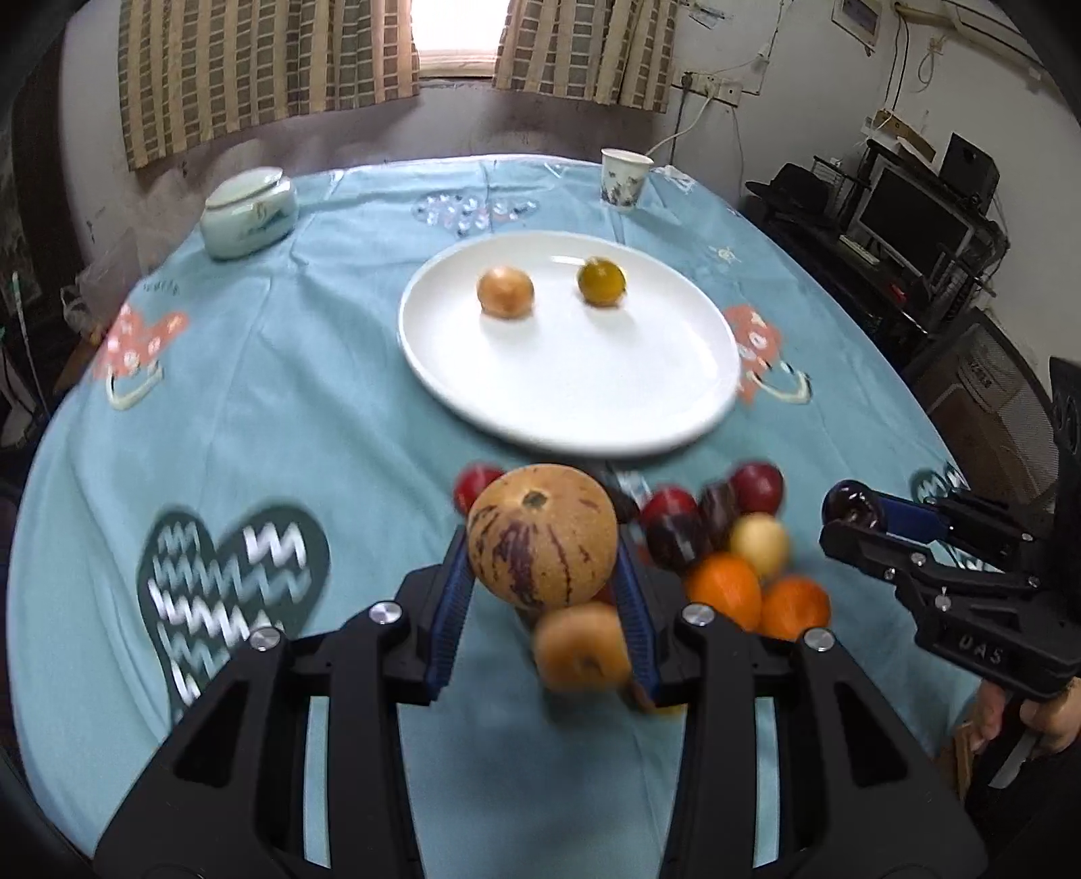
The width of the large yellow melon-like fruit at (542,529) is 4 centimetres.
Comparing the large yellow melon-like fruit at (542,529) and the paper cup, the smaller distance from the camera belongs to the large yellow melon-like fruit.
